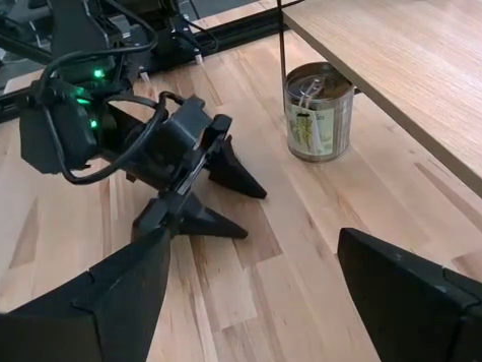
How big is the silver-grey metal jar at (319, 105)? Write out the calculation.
Physical size: about 11.5 cm
Edges: (319, 62), (319, 161)
Size in pixels = 161 - 62 = 99 px
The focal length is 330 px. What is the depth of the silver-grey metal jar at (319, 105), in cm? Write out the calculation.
Depth = focal length * physical size / size in pixels = 330 * 11.5 / 99 = 38.3 cm
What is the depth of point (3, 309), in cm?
35.2
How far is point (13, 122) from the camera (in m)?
0.62
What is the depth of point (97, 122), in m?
0.30
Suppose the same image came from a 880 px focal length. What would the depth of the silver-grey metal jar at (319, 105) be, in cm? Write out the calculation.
Depth = focal length * physical size / size in pixels = 880 * 11.5 / 99 = 102.2 cm
